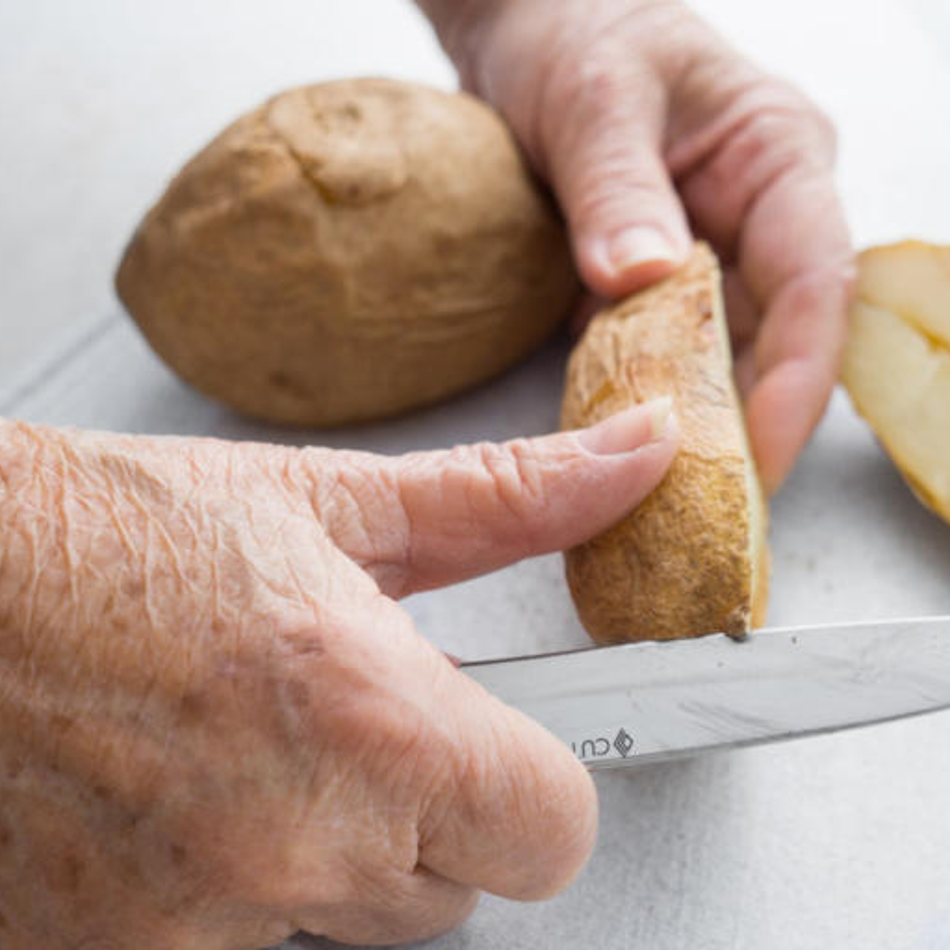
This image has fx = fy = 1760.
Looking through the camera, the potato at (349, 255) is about 14.8 inches away.
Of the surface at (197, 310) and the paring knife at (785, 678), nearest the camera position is the paring knife at (785, 678).
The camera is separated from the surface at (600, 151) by 15.3 inches.
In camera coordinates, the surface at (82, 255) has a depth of 18.6 inches.
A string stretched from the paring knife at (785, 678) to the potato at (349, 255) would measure 5.5 inches.
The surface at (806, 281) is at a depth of 15.1 inches.
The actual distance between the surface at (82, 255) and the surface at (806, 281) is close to 8.1 inches.
